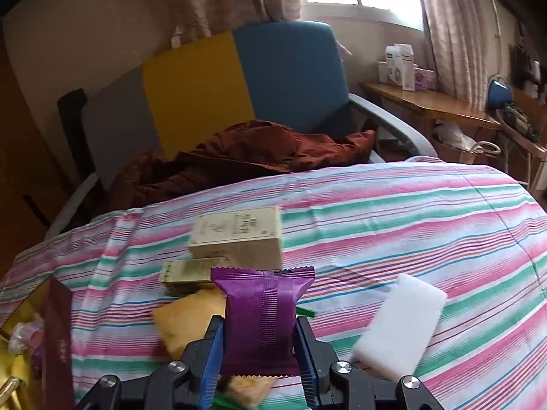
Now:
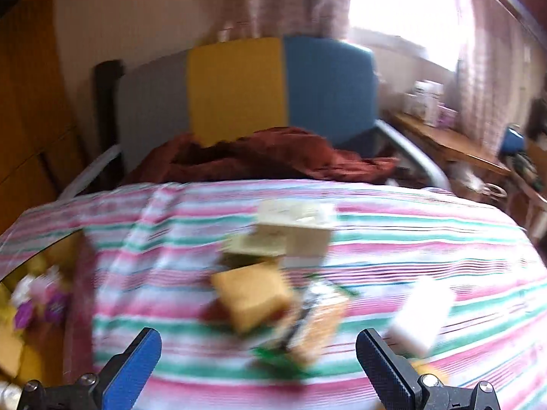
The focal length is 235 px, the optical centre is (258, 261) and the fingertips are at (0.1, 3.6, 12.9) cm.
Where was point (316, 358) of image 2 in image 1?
[265, 393]
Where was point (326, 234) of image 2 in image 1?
[273, 244]
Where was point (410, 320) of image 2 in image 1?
[383, 335]
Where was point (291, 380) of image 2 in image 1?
out of view
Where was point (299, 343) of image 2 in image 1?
[242, 379]
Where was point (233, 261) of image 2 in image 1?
[180, 289]
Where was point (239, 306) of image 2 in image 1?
[173, 345]
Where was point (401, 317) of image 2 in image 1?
[371, 332]
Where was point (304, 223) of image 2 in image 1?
[243, 236]
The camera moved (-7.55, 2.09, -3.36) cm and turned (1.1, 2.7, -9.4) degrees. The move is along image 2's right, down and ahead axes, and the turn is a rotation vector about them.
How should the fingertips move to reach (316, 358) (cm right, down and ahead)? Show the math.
Match in image 1: (265, 393)
Lens distortion: too large to triangulate
Depth: about 18.9 cm
Right of the camera: about 5.1 cm
Down from the camera: about 8.6 cm
Offset = (right, down, depth) - fingertips = (5.1, 8.6, 18.9) - (0.1, 3.6, 12.9) = (5.0, 5.0, 6.0) cm
Between the fingers? no
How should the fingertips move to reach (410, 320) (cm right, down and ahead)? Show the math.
Match in image 1: (383, 335)
Lens distortion: too large to triangulate
Depth: about 20.1 cm
Right of the camera: about 15.9 cm
Down from the camera: about 6.2 cm
Offset = (right, down, depth) - fingertips = (15.9, 6.2, 20.1) - (0.1, 3.6, 12.9) = (15.8, 2.6, 7.2) cm
Between the fingers? no
